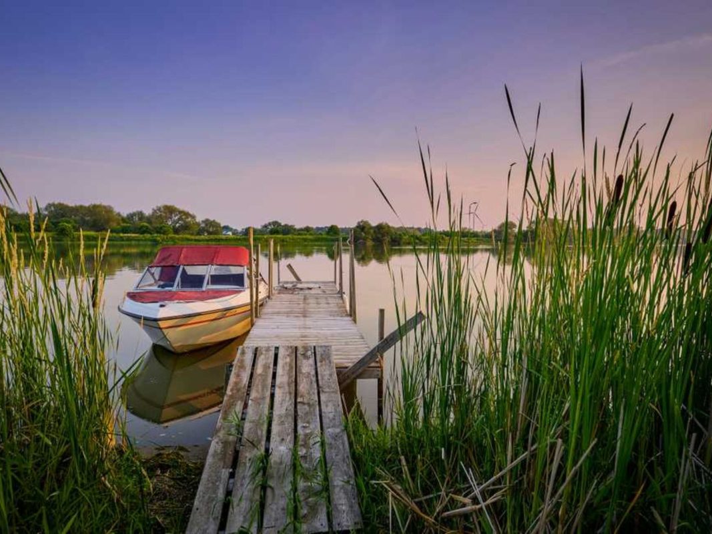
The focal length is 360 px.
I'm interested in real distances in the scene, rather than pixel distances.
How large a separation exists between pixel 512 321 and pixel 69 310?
216 centimetres

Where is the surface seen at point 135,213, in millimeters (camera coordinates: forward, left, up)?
(73868, 44966, 10916)

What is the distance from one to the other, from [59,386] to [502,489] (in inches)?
81.5

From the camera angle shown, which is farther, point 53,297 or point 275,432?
point 275,432

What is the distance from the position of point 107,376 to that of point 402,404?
2.07m

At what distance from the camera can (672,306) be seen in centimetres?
105

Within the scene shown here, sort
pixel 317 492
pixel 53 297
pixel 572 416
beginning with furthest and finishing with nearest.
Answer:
pixel 317 492 > pixel 53 297 > pixel 572 416

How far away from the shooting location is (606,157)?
1520 mm

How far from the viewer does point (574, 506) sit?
1200 mm

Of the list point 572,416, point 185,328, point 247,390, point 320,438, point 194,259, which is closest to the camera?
point 572,416

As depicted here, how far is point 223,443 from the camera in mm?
2821

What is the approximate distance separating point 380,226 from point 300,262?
8.70 metres

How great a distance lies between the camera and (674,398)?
1024 mm

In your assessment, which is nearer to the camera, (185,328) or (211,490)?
(211,490)

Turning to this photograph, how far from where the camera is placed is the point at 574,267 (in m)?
1.46

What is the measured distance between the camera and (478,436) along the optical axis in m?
1.92

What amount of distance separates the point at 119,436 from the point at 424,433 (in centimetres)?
458

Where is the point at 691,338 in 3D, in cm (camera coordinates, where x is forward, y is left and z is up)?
(112, -102, -22)

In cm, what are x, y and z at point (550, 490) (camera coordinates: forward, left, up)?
(105, -56, -64)

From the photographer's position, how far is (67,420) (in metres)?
1.62

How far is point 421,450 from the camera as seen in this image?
2228 mm

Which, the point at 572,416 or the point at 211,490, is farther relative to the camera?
the point at 211,490

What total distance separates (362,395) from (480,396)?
5.28m
